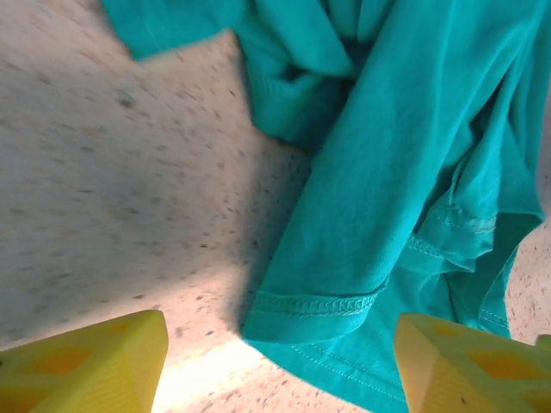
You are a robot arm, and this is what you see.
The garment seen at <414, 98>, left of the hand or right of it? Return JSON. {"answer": "right"}
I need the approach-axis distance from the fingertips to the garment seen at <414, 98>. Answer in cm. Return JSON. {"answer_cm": 5.3}
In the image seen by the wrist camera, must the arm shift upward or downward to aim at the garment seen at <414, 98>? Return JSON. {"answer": "up"}
